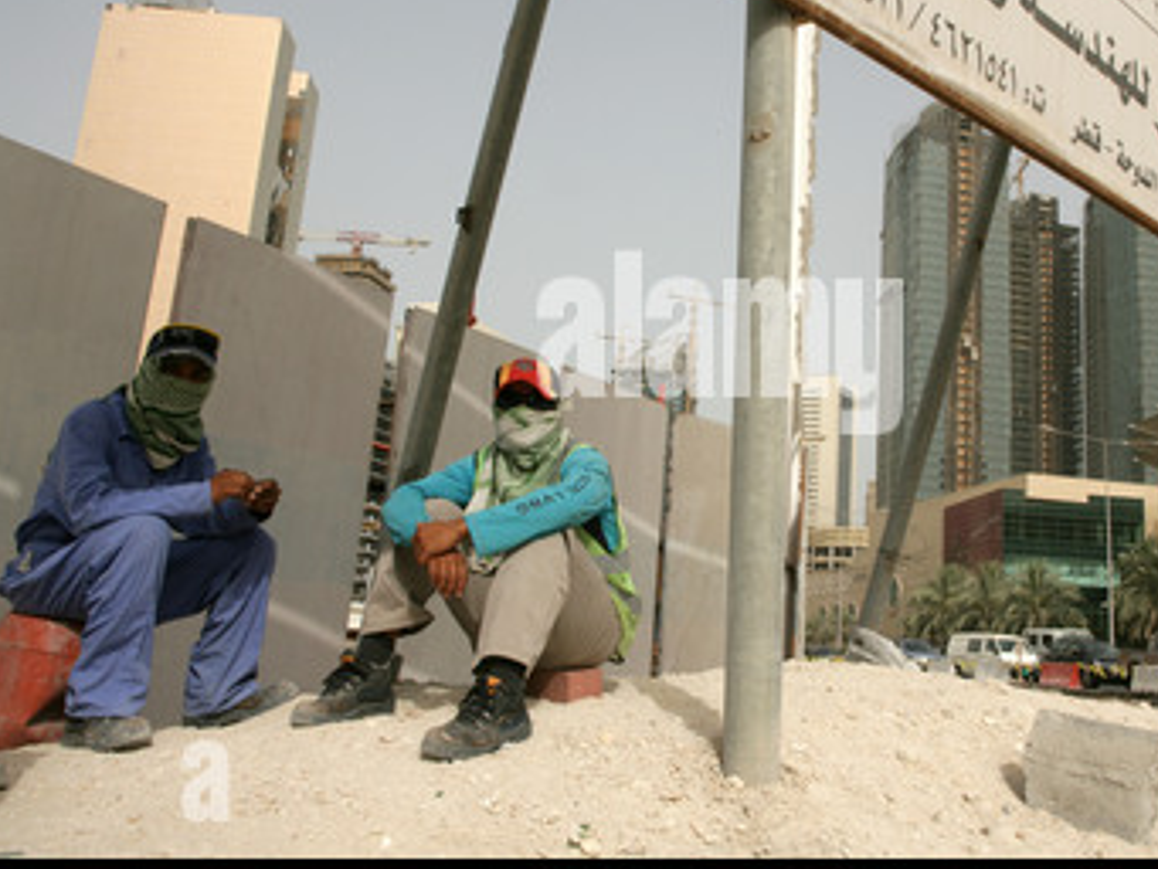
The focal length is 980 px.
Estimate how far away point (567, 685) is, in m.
3.23
